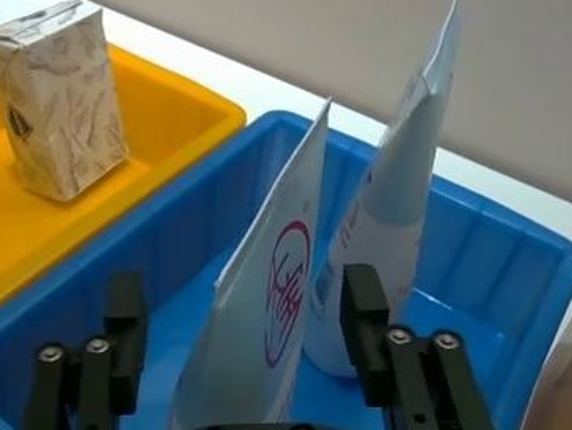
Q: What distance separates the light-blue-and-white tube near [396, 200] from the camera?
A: Looks like 219 mm.
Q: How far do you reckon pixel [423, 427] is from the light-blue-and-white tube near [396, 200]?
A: Looks like 97 mm.
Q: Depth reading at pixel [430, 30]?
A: About 410 mm from the camera.
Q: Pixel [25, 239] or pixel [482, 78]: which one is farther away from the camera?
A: It's pixel [482, 78].
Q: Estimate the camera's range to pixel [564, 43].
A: It's roughly 368 mm from the lens.
